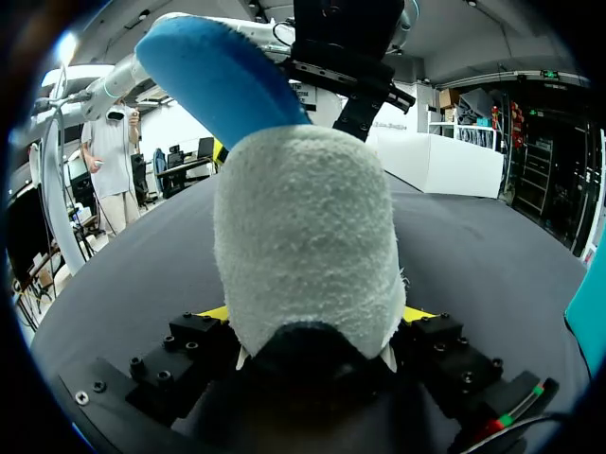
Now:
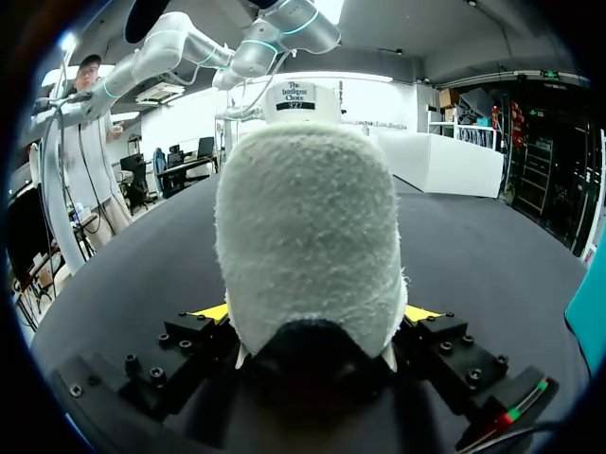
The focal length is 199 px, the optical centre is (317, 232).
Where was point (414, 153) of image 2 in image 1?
[414, 154]
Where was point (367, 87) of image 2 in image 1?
hidden
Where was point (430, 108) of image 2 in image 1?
[430, 108]
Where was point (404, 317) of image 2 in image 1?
[401, 318]
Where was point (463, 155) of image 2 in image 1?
[463, 155]
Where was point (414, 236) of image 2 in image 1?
[414, 237]
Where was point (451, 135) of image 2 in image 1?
[451, 136]
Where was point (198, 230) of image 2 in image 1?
[199, 230]
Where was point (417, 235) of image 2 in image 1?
[417, 235]
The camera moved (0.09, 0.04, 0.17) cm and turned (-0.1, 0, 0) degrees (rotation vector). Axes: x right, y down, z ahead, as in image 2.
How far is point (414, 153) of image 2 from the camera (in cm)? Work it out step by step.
In image 1: (414, 154)
Lens distortion: too large to triangulate
Depth ≈ 43.5 cm
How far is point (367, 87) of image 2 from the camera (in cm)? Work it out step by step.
In image 1: hidden, so can't triangulate
Depth ≈ 354.7 cm
